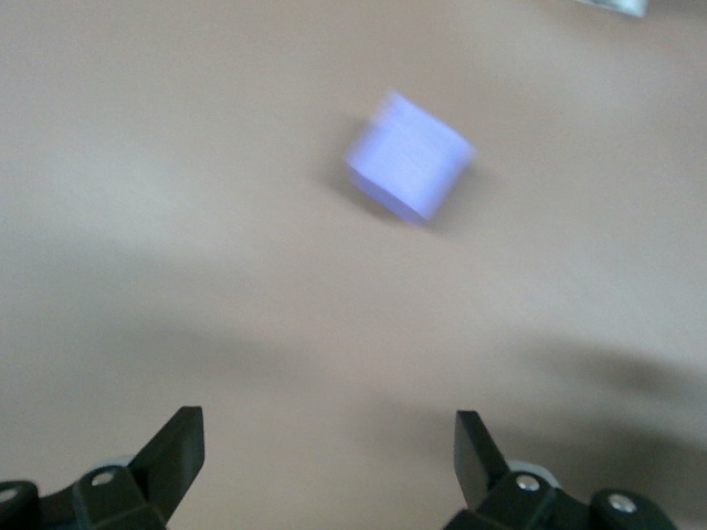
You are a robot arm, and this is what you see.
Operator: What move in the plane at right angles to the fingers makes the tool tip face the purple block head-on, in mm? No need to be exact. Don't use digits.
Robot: Forty-seven millimetres right / one hundred twenty-seven millimetres up.
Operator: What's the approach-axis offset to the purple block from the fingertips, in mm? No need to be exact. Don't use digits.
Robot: One hundred forty-nine millimetres.
